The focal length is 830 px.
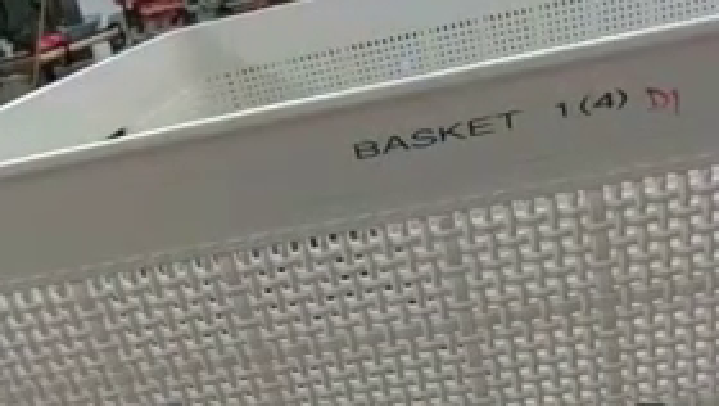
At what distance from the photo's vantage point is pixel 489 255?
6.03 inches

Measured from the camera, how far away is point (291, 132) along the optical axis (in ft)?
0.477

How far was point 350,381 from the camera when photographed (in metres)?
0.163

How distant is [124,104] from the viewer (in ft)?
1.130

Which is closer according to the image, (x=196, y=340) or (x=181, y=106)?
(x=196, y=340)

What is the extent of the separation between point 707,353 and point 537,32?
0.963ft

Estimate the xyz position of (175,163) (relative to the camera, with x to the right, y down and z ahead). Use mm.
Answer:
(-32, -7, 147)

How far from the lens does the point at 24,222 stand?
0.152 meters

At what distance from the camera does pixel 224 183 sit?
0.485 ft

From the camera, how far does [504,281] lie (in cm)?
15.5

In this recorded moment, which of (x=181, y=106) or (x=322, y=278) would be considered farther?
(x=181, y=106)

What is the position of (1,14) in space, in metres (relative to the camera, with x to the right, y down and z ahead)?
(-2.191, -1.140, 5.135)

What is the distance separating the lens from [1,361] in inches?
6.56

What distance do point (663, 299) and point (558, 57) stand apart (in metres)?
0.051

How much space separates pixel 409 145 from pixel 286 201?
2.4 centimetres

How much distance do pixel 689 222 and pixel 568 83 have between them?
0.114 ft

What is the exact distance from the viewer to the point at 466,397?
0.538 feet

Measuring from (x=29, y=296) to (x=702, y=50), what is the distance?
0.129 m

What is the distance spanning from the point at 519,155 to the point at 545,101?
0.033 feet

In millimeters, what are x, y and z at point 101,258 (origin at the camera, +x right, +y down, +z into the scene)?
(-49, 11, 155)

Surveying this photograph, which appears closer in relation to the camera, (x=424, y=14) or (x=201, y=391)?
(x=201, y=391)
